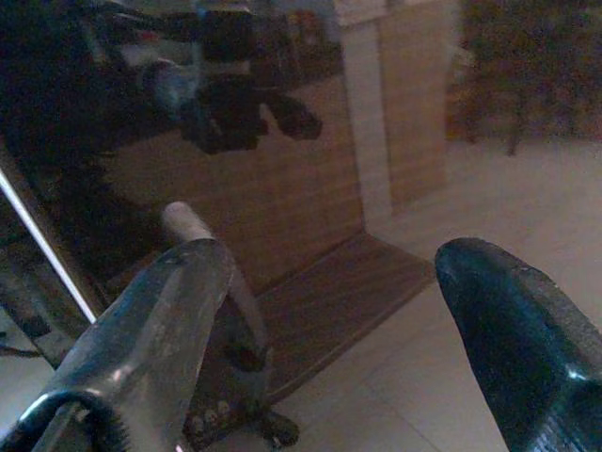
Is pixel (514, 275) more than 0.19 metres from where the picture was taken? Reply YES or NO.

NO.

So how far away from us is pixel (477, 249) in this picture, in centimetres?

Approx. 8.8 centimetres.

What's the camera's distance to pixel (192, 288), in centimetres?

Approx. 7.5 centimetres.

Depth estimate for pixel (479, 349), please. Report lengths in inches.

Approx. 3.1 inches.

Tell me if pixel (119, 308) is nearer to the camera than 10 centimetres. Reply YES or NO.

YES.

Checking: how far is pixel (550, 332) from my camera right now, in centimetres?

Approx. 6.3 centimetres.

